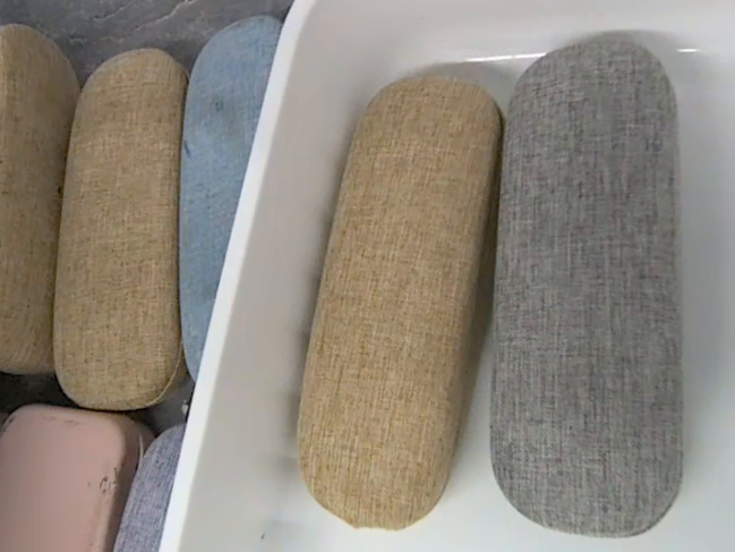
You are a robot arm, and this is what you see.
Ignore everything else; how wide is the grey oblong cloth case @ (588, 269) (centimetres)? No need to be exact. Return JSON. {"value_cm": 6}
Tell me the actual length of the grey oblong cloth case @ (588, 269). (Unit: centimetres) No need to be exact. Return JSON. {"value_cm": 16}
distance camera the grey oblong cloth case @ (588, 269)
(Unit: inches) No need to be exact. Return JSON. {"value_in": 10}
